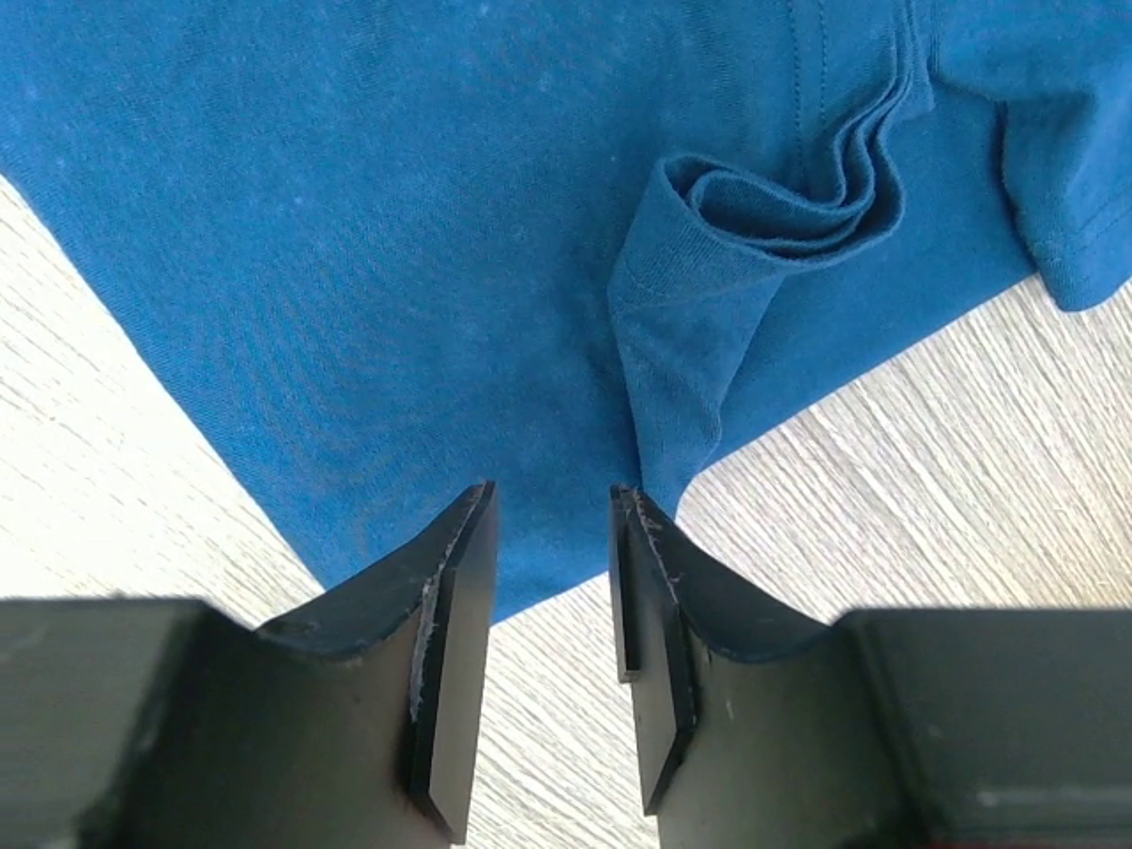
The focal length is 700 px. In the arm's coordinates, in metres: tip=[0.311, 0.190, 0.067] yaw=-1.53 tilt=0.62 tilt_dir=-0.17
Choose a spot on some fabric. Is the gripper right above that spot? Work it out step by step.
Fabric: at (427, 248)
Spot straight below the gripper: (541, 465)
Error right in the picture ≈ -0.026 m
Error up in the picture ≈ 0.053 m
Picture right, in the arm's axes = (cos(yaw), sin(yaw)) = (cos(-1.53), sin(-1.53)) = (0.041, -0.999)
Picture up, in the arm's axes = (-sin(yaw), cos(yaw)) = (0.999, 0.041)
Move = error right × picture right + error up × picture up = -0.026 × (0.041, -0.999) + 0.053 × (0.999, 0.041) = (0.052, 0.028) m
Goal = tip + move = (0.311, 0.190) + (0.052, 0.028) = (0.363, 0.218) m
Distance to move = √(0.052² + 0.028²) = 0.059 m
Lined up (within 0.02 m)? 0.059 ≥ 0.02, so no
